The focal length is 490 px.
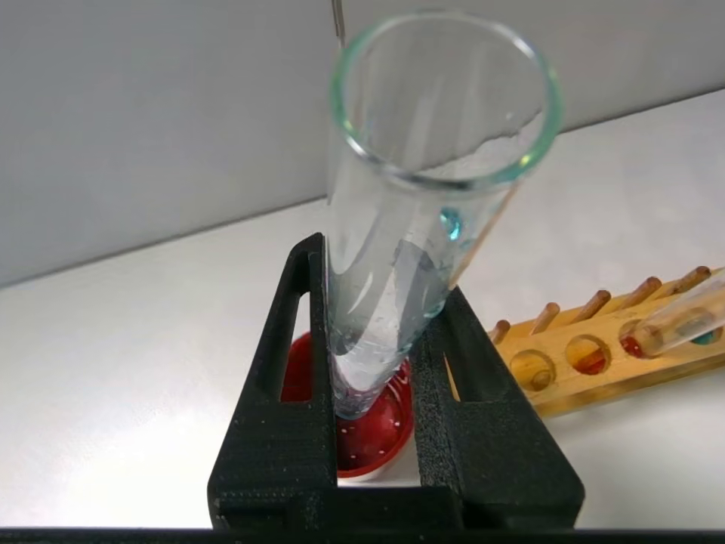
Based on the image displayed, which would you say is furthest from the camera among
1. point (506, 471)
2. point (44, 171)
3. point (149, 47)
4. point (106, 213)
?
point (106, 213)

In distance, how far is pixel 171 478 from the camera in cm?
34.0

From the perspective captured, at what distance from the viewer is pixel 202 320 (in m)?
0.396

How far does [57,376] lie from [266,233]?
0.696 feet

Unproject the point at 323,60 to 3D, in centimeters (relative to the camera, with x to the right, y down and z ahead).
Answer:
(-2.6, -13.7, 31.3)

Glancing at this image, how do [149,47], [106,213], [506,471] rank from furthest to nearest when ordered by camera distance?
[106,213] > [149,47] > [506,471]

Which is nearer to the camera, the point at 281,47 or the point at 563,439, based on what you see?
the point at 281,47

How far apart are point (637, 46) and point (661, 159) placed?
98 millimetres

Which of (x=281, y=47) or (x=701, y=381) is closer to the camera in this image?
(x=281, y=47)

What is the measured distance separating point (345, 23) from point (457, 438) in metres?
0.281

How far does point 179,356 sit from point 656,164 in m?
0.425

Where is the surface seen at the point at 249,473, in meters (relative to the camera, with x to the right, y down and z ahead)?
(-0.017, 0.029, 0.070)

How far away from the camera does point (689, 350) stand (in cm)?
26.9

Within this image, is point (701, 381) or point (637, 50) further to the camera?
point (637, 50)

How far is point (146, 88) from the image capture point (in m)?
0.292

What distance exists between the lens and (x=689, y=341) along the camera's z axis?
0.886 ft

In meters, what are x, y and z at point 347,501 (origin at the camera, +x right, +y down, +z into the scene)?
(-0.002, 0.030, 0.064)

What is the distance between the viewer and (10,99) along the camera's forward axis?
10.66 inches

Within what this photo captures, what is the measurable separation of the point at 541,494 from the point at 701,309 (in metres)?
0.215

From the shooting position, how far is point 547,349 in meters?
0.272

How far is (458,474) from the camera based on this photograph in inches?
2.80

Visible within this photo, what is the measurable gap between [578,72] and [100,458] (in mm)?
468

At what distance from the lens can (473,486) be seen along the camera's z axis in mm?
69
